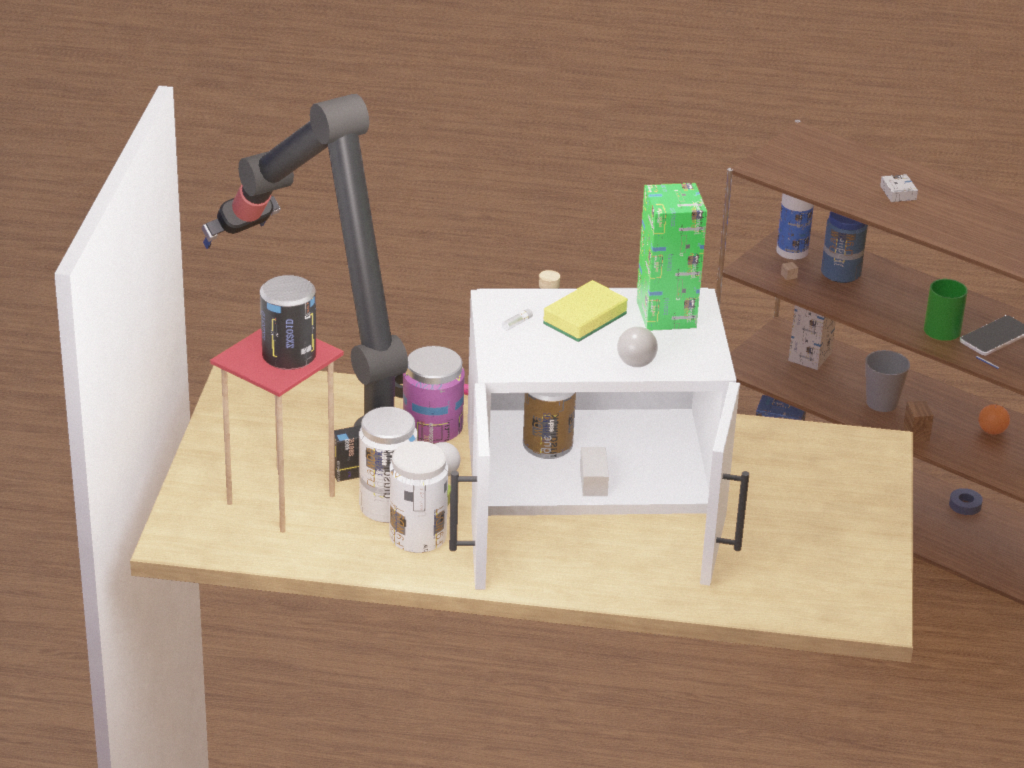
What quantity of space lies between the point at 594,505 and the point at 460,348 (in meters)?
2.064

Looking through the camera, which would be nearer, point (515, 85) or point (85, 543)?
point (85, 543)

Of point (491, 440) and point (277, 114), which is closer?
point (491, 440)

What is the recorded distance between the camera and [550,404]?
11.393 feet

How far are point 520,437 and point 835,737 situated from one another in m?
1.201

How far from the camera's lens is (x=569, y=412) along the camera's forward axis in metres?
3.496

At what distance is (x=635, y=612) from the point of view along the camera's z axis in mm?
3279

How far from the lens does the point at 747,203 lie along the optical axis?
19.882 ft

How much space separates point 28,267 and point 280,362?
2.573 metres

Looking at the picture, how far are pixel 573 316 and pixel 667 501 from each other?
0.299 m

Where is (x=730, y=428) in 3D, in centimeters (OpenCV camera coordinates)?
(29.4, 6.0, 327.5)

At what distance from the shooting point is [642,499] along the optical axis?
3.459m

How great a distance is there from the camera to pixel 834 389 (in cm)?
496.0

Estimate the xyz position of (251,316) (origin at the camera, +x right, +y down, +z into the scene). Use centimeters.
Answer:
(-59.6, -15.4, 556.3)

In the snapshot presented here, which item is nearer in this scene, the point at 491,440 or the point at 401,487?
the point at 401,487

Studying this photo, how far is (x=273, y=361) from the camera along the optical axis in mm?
3285

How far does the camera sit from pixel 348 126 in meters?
3.360
